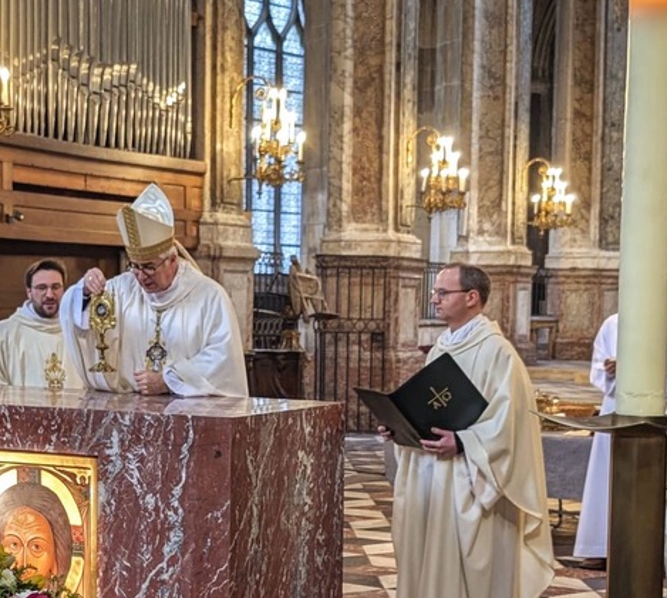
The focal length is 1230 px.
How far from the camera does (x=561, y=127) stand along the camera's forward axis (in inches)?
803

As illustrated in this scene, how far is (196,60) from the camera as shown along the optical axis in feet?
37.7

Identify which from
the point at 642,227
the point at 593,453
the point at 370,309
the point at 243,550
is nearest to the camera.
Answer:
the point at 642,227

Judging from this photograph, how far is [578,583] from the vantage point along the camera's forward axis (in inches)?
277

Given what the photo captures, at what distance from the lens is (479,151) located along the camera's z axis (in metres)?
17.3

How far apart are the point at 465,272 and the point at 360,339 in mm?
9785

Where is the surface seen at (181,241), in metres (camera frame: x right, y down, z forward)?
(-1.39, -0.52, 11.41)

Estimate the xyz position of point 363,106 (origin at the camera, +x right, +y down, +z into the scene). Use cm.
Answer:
(36, -225, 1466)

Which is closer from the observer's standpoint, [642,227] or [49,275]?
[642,227]

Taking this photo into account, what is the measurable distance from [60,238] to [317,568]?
6447mm

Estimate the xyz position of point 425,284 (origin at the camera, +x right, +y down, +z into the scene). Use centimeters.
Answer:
(137, -22, 1826)

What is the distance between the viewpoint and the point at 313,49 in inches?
590

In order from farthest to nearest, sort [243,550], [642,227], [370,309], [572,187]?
[572,187] → [370,309] → [243,550] → [642,227]

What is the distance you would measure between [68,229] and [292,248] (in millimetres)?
12893

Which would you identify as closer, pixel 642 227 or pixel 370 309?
pixel 642 227

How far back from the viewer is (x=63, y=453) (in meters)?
4.05

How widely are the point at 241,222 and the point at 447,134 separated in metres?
6.05

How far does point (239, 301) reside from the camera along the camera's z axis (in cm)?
1184

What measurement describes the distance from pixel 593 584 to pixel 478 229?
35.8ft

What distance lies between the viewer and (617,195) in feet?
67.4

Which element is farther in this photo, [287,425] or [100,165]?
[100,165]

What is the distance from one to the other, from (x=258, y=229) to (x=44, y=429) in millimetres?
18601

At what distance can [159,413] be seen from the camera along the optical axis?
388 centimetres
